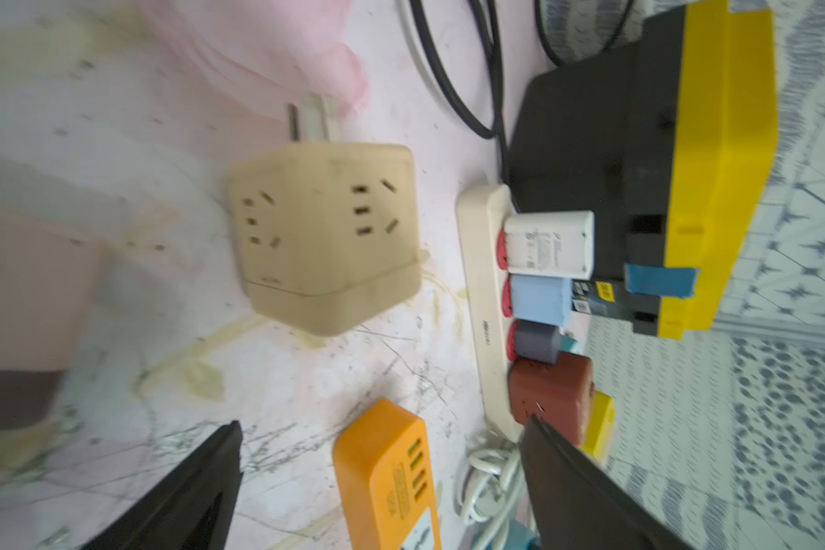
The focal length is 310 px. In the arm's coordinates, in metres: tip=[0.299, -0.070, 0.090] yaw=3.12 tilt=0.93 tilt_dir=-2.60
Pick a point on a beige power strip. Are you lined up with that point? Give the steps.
Beige power strip: pixel (324, 209)
Going straight down, the gripper lands at: (263, 379)
Error right in the picture ≈ -0.012 m (measured in the arm's xy plane; from this camera angle, the point appears right of the landing spot)
Error up in the picture ≈ 0.067 m
Picture right, in the arm's axes = (cos(yaw), sin(yaw)) = (cos(3.12), sin(3.12)) = (-1.000, 0.022)
Picture up, in the arm's axes = (-sin(yaw), cos(yaw)) = (-0.022, -1.000)
Move = error right · picture right + error up · picture up = -0.012 · (-1.000, 0.022) + 0.067 · (-0.022, -1.000) = (0.011, -0.067) m
Goal = tip + move = (0.299, -0.070) + (0.011, -0.067) = (0.310, -0.137) m
Distance to move = √(0.011² + (-0.067)²) = 0.068 m
Lined up (within 0.02 m)? 0.068 ≥ 0.02, so no
